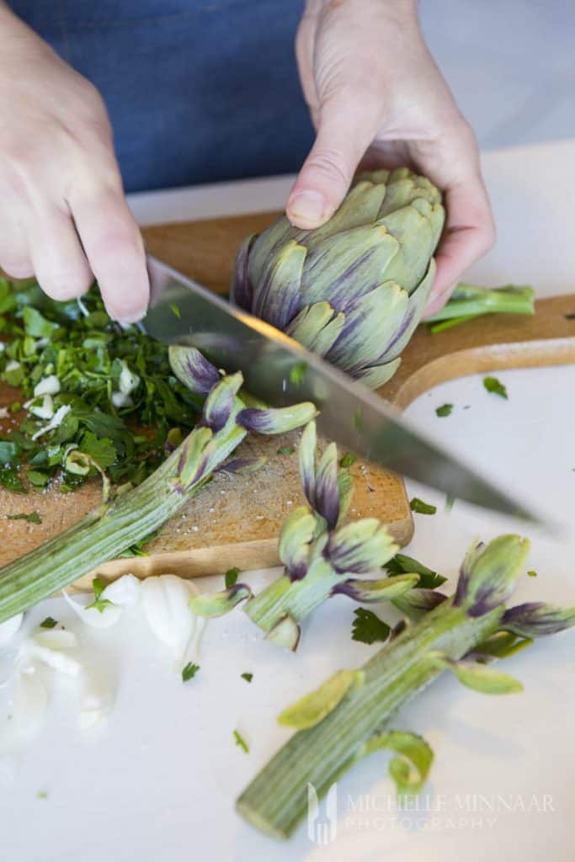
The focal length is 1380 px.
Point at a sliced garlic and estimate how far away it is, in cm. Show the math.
Position in the image: (171, 612)
Edges: (160, 575), (180, 668)
Apparent size = sqrt((180 - 160)^2 + (668 - 575)^2) = 95 px
True size ≈ 3.8 cm
Distance = focal length * true size / apparent size = 1380 * 3.8 / 95 = 55.2 cm
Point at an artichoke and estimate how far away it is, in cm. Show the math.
Position in the image: (350, 274)
Edges: (276, 327), (441, 206)
Apparent size = sqrt((441 - 276)^2 + (327 - 206)^2) = 205 px
True size ≈ 8.7 cm
Distance = focal length * true size / apparent size = 1380 * 8.7 / 205 = 58.6 cm
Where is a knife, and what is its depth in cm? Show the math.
Position in the image: (308, 383)
Edges: (152, 289), (539, 521)
Apparent size = sqrt((539 - 152)^2 + (521 - 289)^2) = 451 px
True size ≈ 18.3 cm
Distance = focal length * true size / apparent size = 1380 * 18.3 / 451 = 56.0 cm
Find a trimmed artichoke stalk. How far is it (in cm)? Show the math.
Position in the image: (316, 556)
Edges: (264, 632), (351, 480)
Apparent size = sqrt((351 - 264)^2 + (632 - 480)^2) = 175 px
True size ≈ 6.7 cm
Distance = focal length * true size / apparent size = 1380 * 6.7 / 175 = 52.8 cm
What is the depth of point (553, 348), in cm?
65.7
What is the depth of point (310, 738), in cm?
49.4
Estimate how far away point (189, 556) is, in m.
0.57
